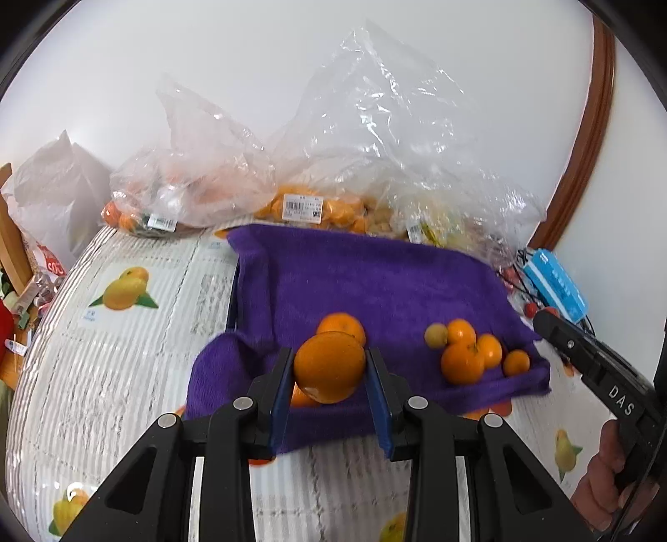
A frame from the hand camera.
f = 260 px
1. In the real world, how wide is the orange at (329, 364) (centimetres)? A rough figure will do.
Roughly 3 centimetres.
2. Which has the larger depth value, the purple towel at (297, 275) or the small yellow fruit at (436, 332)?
The purple towel.
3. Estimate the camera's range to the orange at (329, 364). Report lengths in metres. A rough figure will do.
Roughly 0.10 metres.
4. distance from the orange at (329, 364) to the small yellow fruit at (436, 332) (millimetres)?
Roughly 169 millimetres.
